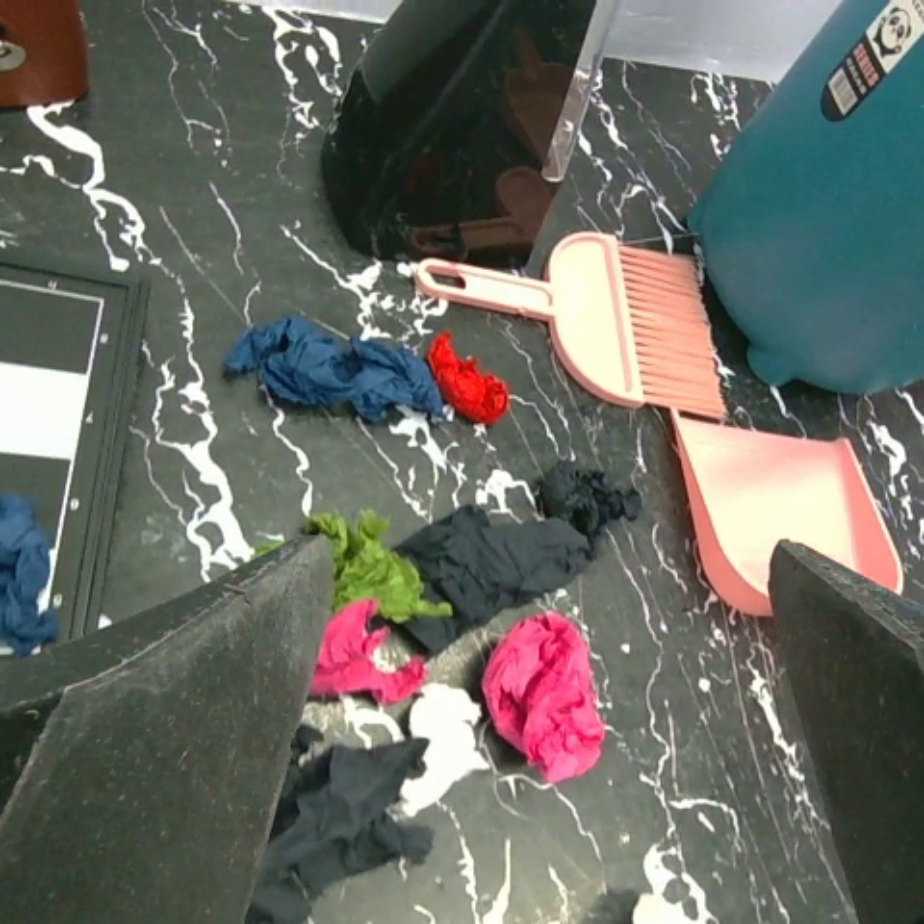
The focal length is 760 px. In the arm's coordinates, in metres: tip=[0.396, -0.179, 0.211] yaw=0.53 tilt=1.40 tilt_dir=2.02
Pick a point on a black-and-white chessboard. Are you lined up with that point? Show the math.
Black-and-white chessboard: at (49, 337)
Where the gripper would land if it went straight down: (329, 721)
Offset right in the image ≈ -0.133 m
Offset up in the image ≈ 0.125 m
Image right, in the arm's axes = (cos(yaw), sin(yaw)) = (cos(0.53), sin(0.53)) = (0.863, 0.506)
Image up, in the arm's axes = (-sin(yaw), cos(yaw)) = (-0.506, 0.863)
Move = offset right × image right + offset up × image up = -0.133 × (0.863, 0.506) + 0.125 × (-0.506, 0.863) = (-0.178, 0.041) m
Target = tip + move = (0.396, -0.179) + (-0.178, 0.041) = (0.218, -0.138) m
Length of the move = √((-0.178)² + 0.041²) = 0.183 m
Lined up (within 0.02 m)? 0.183 ≥ 0.02, so no
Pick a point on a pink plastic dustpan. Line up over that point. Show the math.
Pink plastic dustpan: at (763, 489)
Where the gripper would land if it went straight down: (329, 721)
Offset right in the image ≈ 0.238 m
Offset up in the image ≈ 0.159 m
Image right, in the arm's axes = (cos(yaw), sin(yaw)) = (cos(0.53), sin(0.53)) = (0.863, 0.506)
Image up, in the arm's axes = (-sin(yaw), cos(yaw)) = (-0.506, 0.863)
Move = offset right × image right + offset up × image up = 0.238 × (0.863, 0.506) + 0.159 × (-0.506, 0.863) = (0.125, 0.258) m
Target = tip + move = (0.396, -0.179) + (0.125, 0.258) = (0.521, 0.079) m
Length of the move = √(0.125² + 0.258²) = 0.287 m
Already lined up (within 0.02 m)? 0.287 ≥ 0.02, so no
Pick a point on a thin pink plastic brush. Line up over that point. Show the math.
Thin pink plastic brush: at (622, 308)
Where the gripper would land if it went straight down: (329, 721)
Offset right in the image ≈ 0.133 m
Offset up in the image ≈ 0.250 m
Image right, in the arm's axes = (cos(yaw), sin(yaw)) = (cos(0.53), sin(0.53)) = (0.863, 0.506)
Image up, in the arm's axes = (-sin(yaw), cos(yaw)) = (-0.506, 0.863)
Move = offset right × image right + offset up × image up = 0.133 × (0.863, 0.506) + 0.250 × (-0.506, 0.863) = (-0.012, 0.283) m
Target = tip + move = (0.396, -0.179) + (-0.012, 0.283) = (0.384, 0.104) m
Length of the move = √((-0.012)² + 0.283²) = 0.283 m
Already lined up (within 0.02 m)? 0.283 ≥ 0.02, so no
